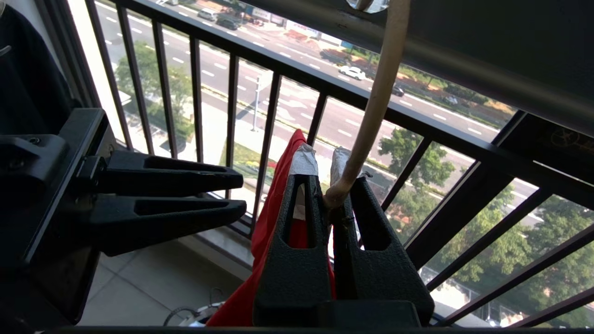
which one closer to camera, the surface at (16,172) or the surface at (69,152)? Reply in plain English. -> The surface at (16,172) is nearer the lens.
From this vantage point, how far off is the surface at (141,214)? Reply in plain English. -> 151 mm from the camera.
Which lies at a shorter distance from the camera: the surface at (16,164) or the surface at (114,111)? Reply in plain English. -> The surface at (16,164).
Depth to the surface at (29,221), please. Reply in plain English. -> Its depth is about 114 mm.
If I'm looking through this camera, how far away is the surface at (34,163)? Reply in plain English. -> Approximately 125 mm.
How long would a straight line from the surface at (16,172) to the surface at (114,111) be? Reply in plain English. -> About 1526 mm, straight-line.
